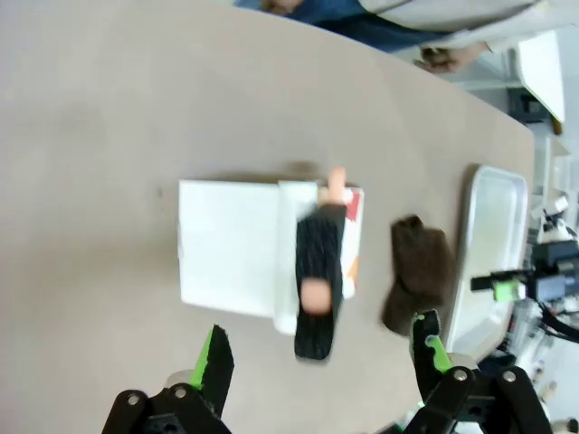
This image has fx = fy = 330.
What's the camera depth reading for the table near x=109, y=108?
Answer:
About 8 inches.
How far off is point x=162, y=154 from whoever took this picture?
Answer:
About 9 inches.
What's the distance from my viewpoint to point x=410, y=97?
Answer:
About 15 inches.
